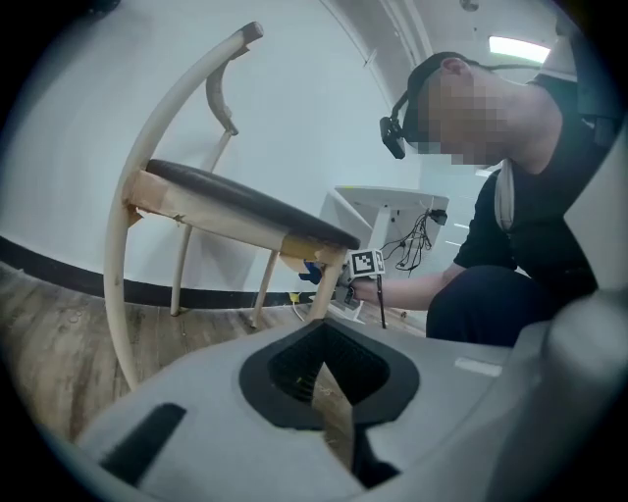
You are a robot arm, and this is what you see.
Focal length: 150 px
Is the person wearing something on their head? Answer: Yes, the person has a dark device strapped to their head.
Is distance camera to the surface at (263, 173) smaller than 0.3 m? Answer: No
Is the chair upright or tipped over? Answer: Upright
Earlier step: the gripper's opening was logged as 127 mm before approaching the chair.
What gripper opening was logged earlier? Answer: The logged gripper opening was 127 mm.
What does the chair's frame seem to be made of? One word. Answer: Wood
